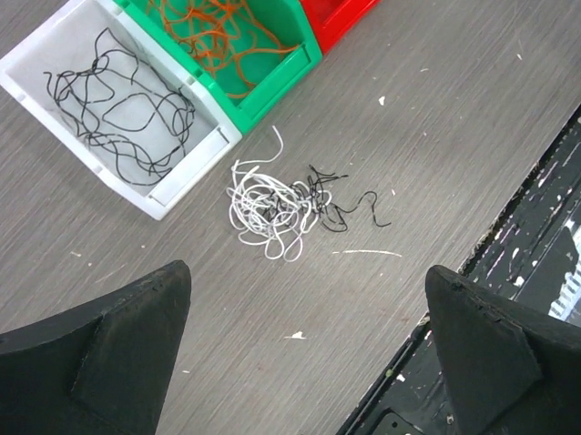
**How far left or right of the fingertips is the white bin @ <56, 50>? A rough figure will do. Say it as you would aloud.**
Left twenty-three centimetres

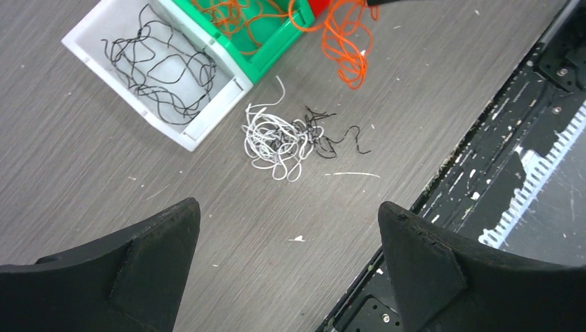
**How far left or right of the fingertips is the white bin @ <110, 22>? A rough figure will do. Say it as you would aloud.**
Left twenty-one centimetres

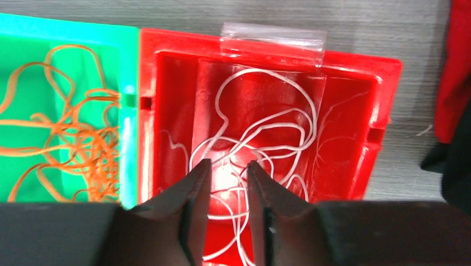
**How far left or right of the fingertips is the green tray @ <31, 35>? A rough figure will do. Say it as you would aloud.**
Left nine centimetres

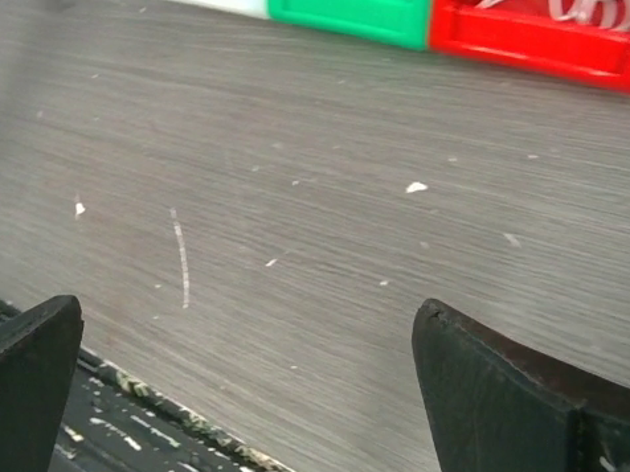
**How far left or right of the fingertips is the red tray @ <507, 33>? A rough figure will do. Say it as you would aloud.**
Right fourteen centimetres

